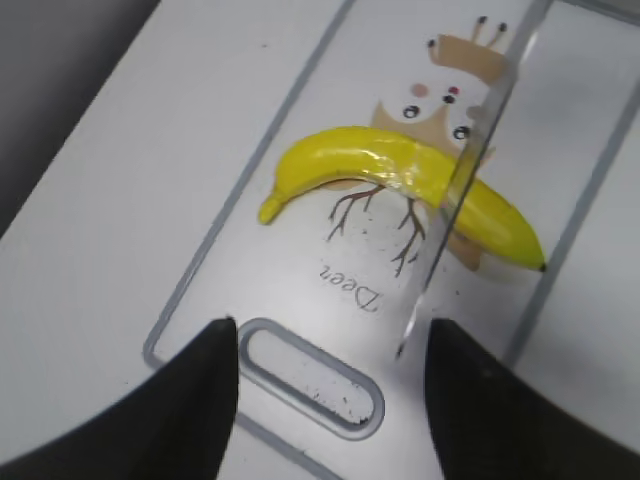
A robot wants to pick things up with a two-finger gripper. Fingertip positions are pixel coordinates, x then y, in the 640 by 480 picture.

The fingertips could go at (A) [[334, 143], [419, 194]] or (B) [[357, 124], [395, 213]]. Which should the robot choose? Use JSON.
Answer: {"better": "B", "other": "too_narrow"}

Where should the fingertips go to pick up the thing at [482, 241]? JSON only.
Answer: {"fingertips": [[373, 124], [386, 213]]}

